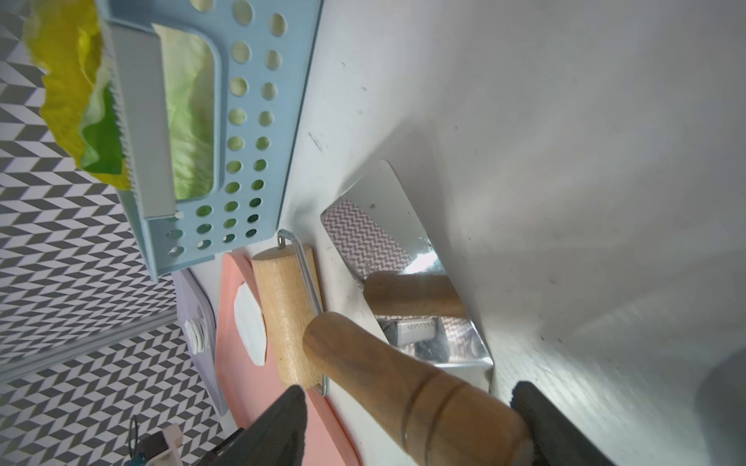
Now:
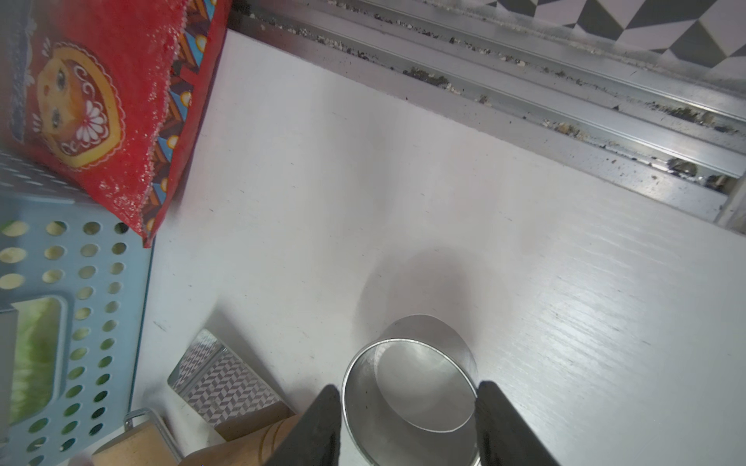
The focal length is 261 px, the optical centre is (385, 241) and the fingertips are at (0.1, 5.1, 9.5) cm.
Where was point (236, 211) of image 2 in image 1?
out of view
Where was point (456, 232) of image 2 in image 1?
out of view
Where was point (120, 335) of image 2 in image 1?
[275, 137]
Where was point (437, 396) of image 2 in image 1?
out of view
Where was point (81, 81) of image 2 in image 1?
out of view
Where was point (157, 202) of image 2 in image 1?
out of view
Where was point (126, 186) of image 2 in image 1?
out of view
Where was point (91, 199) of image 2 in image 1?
out of view
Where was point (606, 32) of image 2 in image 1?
out of view
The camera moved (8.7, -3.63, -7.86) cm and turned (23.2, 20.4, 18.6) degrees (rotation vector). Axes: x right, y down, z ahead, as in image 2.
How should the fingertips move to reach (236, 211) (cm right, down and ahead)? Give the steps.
Match in image 1: out of view, so can't triangulate
Depth by eye ≈ 18.7 cm
Right of the camera ≈ -10.8 cm
Down from the camera ≈ -2.0 cm
From the fingertips = (right, down, depth) - fingertips = (-10.8, -2.0, 18.7) - (0.1, 5.1, 9.5) = (-10.9, -7.1, 9.2) cm
Between the fingers? no
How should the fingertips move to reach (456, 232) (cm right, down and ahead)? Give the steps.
Match in image 1: out of view, so can't triangulate
Depth by eye ≈ 14.6 cm
Right of the camera = (x - centre x) × depth / focal length = (456 - 385) × 14.6 / 261 = 4.0 cm
Down from the camera = (y - centre y) × depth / focal length = (232 - 241) × 14.6 / 261 = -0.5 cm
From the fingertips = (right, down, depth) - fingertips = (4.0, -0.5, 14.6) - (0.1, 5.1, 9.5) = (3.9, -5.6, 5.1) cm
Between the fingers? no
